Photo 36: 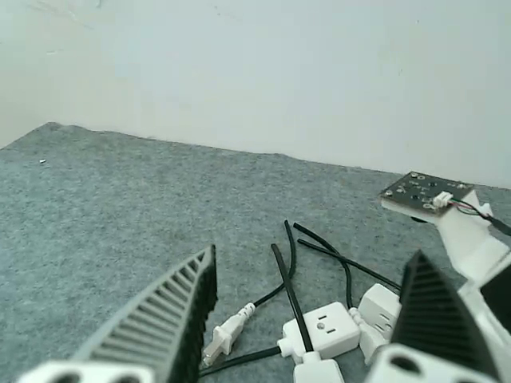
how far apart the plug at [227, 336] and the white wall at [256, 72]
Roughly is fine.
0.35 meters
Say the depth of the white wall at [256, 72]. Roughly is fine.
0.49 meters
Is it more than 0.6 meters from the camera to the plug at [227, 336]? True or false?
false
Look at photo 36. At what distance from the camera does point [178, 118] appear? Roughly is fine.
0.57 meters
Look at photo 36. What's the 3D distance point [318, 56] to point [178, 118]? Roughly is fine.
0.24 meters
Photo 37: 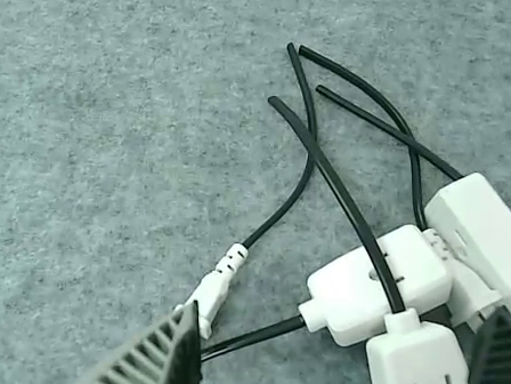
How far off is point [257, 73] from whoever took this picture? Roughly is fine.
0.23 meters
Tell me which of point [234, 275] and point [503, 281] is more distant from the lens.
point [234, 275]
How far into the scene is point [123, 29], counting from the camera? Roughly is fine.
0.24 meters
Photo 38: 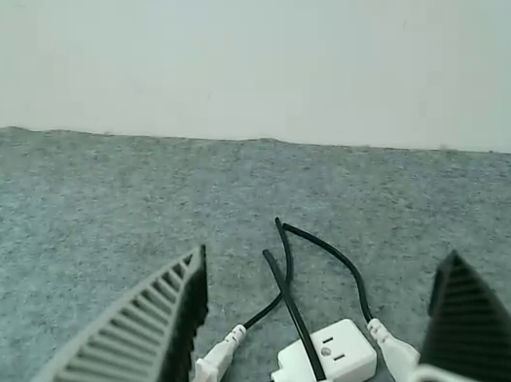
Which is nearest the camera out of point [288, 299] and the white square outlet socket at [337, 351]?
the white square outlet socket at [337, 351]
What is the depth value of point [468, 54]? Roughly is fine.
0.40 meters
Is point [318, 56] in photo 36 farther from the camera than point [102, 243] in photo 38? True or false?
true
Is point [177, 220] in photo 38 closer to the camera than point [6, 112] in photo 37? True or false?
false
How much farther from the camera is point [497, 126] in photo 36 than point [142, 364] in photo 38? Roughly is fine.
0.34 meters
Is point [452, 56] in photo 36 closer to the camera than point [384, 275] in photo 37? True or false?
false
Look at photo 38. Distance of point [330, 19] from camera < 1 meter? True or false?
true
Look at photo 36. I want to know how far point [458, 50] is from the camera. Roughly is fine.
0.39 meters
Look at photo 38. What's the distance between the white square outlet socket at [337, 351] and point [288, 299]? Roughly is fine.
0.06 meters
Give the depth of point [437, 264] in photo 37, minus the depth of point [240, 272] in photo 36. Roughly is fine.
-0.19 meters
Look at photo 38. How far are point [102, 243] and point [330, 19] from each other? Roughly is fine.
0.28 meters
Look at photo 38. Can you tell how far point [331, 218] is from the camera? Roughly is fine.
0.37 meters
